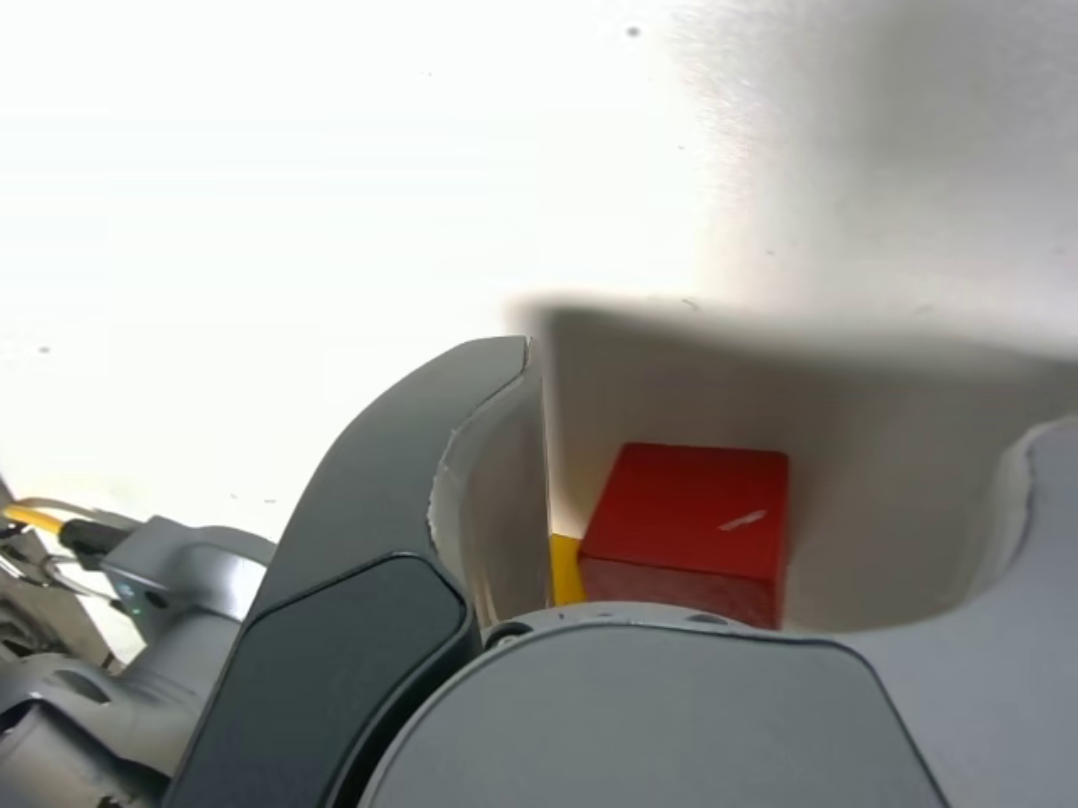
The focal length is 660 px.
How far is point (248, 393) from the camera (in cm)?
21.4
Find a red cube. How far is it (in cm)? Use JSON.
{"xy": [686, 520], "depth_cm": 14.1}
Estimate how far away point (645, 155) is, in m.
0.127
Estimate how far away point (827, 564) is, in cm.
16.7
